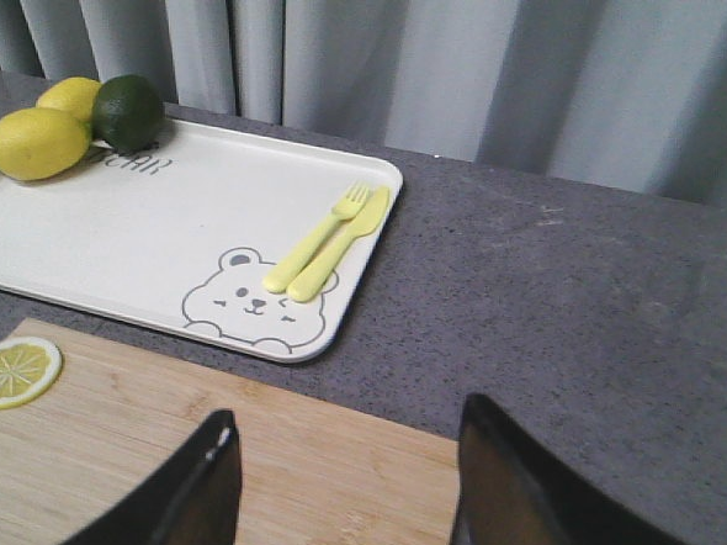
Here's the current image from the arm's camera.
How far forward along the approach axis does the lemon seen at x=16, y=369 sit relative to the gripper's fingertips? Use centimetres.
About 25.6 cm.

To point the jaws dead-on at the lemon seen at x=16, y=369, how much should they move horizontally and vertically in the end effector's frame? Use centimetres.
Left by 21.9 cm, down by 12.3 cm.

